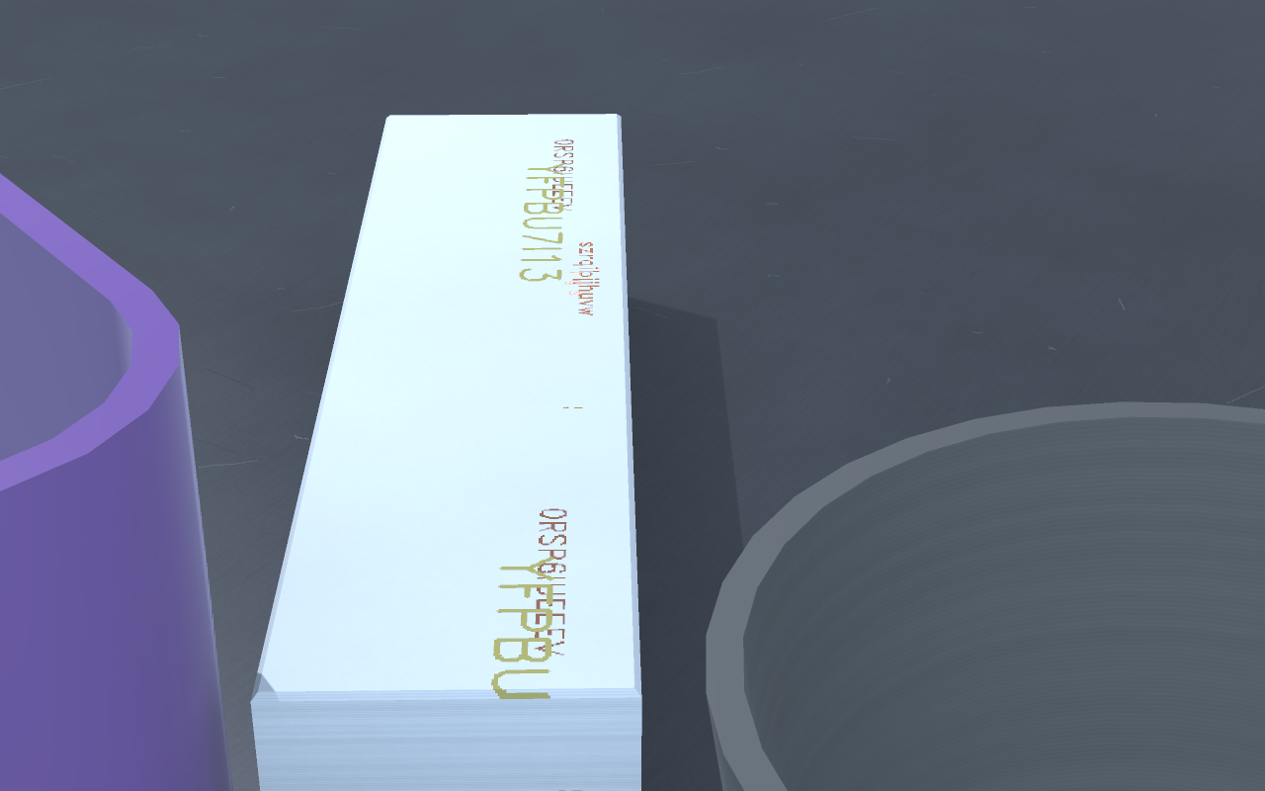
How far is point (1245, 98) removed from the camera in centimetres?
51.6

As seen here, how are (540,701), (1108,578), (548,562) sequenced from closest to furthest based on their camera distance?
1. (1108,578)
2. (540,701)
3. (548,562)

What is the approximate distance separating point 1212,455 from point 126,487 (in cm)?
10.9

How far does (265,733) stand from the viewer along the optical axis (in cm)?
24.2

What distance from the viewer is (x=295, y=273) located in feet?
1.404

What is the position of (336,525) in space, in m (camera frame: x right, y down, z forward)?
(-0.038, 0.017, 0.271)

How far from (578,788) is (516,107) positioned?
0.289m

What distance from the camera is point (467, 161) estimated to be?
379 millimetres

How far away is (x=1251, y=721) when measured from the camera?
0.689ft

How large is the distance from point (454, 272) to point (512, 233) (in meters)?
0.017

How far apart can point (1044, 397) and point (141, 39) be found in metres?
0.284

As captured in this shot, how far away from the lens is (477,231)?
352 mm

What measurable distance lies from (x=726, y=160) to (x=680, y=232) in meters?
0.042

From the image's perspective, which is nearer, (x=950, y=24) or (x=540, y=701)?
(x=540, y=701)

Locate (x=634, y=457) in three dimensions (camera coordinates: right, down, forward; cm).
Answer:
(0.0, 1.1, 36.3)

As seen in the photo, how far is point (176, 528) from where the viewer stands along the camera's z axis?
0.228 meters

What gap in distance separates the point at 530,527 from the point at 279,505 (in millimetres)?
91

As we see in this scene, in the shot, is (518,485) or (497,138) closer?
(518,485)

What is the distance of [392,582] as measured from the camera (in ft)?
0.852

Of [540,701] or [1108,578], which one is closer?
[1108,578]

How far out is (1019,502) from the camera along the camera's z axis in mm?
202

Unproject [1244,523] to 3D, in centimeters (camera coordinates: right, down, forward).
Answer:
(6.0, 1.2, 20.4)

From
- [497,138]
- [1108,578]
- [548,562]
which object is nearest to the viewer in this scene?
[1108,578]
